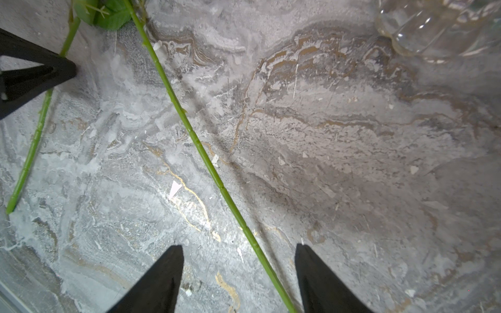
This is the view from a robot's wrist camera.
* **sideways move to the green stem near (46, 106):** Left: 22.3 centimeters
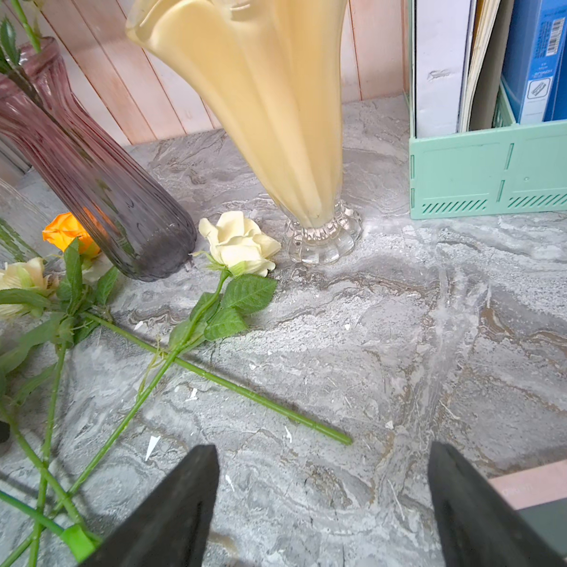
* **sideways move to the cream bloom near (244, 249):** Left: 8.2 centimeters
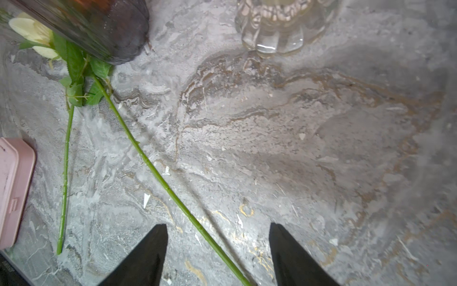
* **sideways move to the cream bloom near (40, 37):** Left: 27.4 centimeters
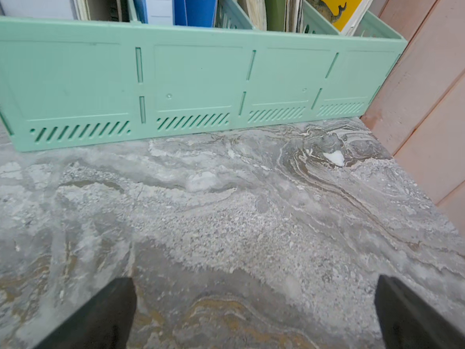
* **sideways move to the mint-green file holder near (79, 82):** Left: 11.4 centimeters
